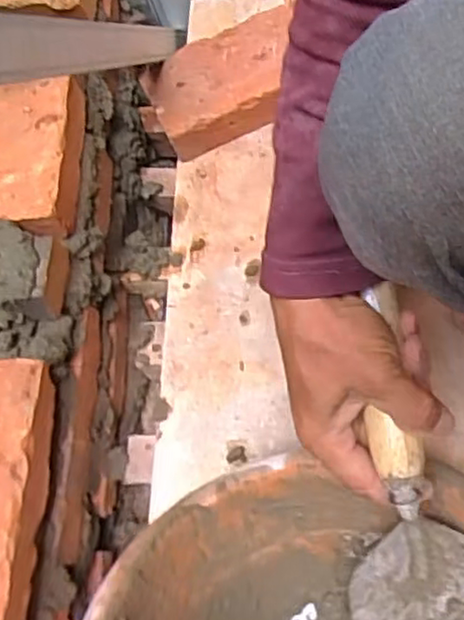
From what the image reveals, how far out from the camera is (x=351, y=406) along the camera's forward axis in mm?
375

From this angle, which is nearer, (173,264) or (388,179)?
(388,179)

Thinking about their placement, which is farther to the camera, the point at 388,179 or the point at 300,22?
the point at 300,22

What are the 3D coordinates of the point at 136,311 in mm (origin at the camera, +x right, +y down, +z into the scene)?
(-88, -7, 668)

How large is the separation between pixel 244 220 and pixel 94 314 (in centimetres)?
16.0

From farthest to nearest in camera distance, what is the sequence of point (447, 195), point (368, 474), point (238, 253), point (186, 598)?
point (238, 253) → point (186, 598) → point (368, 474) → point (447, 195)

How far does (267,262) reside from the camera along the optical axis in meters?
0.365

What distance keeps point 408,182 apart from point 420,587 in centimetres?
28.8

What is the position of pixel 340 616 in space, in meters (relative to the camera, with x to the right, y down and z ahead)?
(0.077, 0.194, 0.479)

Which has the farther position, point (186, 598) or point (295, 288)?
point (186, 598)

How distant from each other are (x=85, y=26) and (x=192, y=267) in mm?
256

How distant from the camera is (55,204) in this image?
20.45 inches

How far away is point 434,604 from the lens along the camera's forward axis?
0.394 meters

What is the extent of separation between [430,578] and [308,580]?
0.107 metres

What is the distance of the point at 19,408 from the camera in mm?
469

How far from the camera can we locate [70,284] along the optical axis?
0.546 meters

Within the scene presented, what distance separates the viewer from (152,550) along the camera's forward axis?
17.05 inches

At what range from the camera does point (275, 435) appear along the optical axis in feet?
1.852

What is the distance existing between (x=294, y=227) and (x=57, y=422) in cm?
26.1

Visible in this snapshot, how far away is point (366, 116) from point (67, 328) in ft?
1.241

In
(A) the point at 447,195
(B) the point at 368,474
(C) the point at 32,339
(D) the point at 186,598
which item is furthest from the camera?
(C) the point at 32,339

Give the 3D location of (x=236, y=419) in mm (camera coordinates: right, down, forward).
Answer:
(8, 83, 575)

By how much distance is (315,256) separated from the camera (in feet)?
1.156
